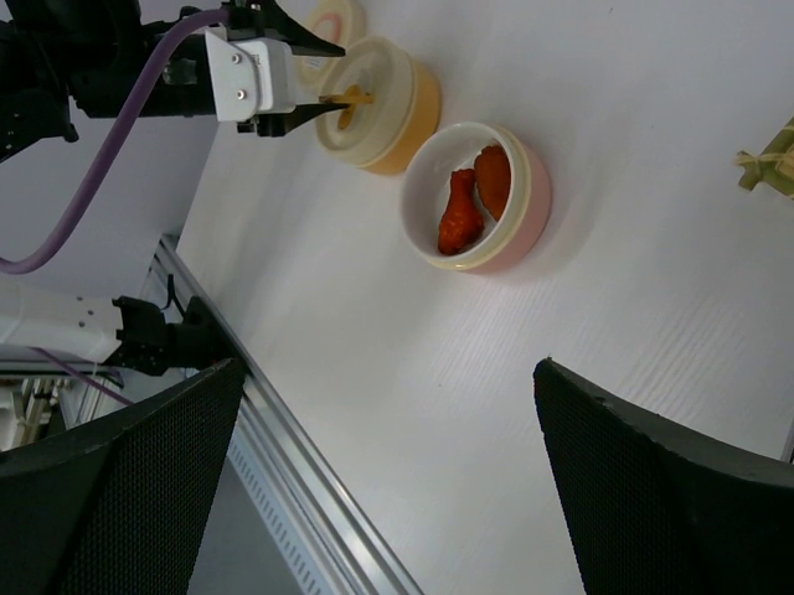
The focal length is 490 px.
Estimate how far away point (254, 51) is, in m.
0.29
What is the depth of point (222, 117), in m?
0.32
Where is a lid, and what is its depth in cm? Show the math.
Pixel: (376, 65)
Edges: (334, 154), (398, 48)
Span in the image = √((398 - 334)² + (154 - 48)²) = 124 px
True span ≈ 10.8 cm
Depth = focal length × true span / span in the image = 490 × 10.8 / 124 = 42.7 cm
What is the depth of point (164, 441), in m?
0.10
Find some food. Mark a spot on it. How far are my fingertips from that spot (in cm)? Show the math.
Where the fingertips would meet: pixel (384, 367), depth ≈ 14.9 cm
Food: pixel (462, 226), depth ≈ 38.1 cm
Forward = object depth - fingertip depth = 38.1 - 14.9 = 23.2 cm
Right of the fingertips ≈ 5.5 cm
Down from the fingertips ≈ -7.9 cm
Straight-line distance = √(forward² + right² + down²) = √(23.2² + 5.5² + (-7.9)²) = 25.1 cm
